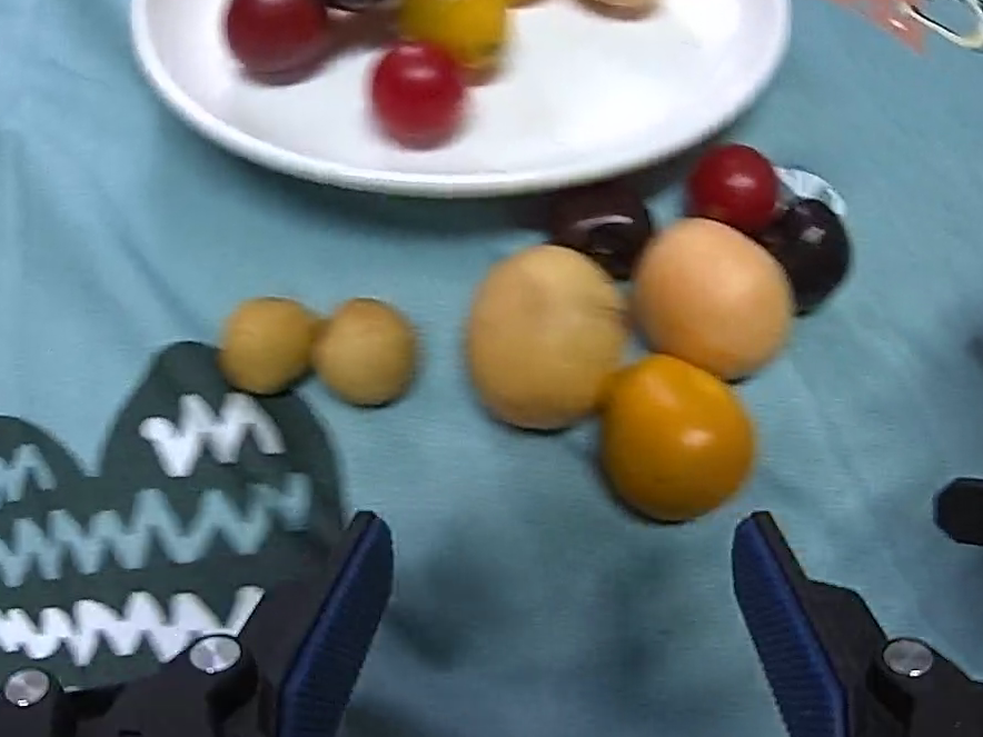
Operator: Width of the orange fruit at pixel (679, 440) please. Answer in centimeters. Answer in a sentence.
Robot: My estimate is 3.7cm.
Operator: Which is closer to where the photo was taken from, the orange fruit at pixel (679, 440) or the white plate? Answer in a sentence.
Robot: I'd say the orange fruit.
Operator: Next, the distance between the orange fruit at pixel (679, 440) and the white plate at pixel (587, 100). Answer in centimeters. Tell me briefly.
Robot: Roughly 13.1cm in a straight line.
